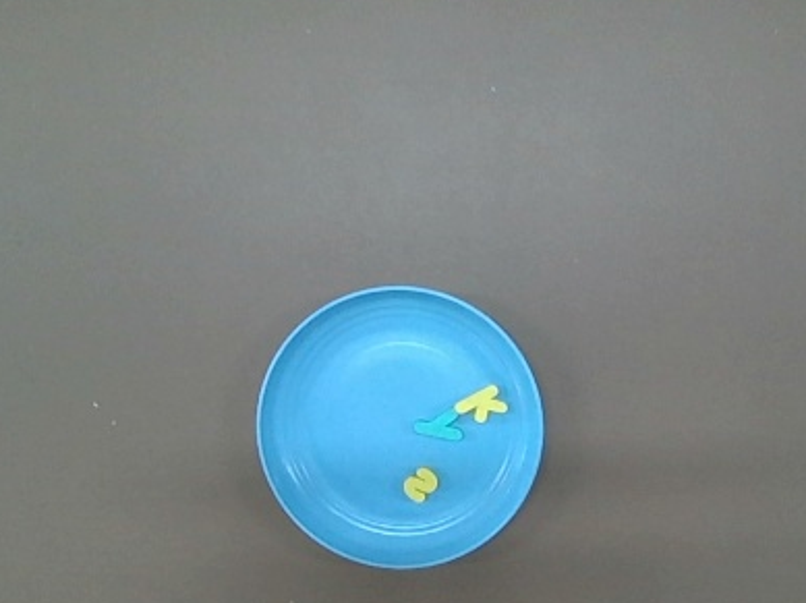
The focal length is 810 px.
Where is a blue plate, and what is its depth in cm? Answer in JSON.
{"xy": [382, 361], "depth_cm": 56.6}
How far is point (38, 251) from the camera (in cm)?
56.6
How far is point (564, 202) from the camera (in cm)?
55.7
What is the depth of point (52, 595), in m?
0.595
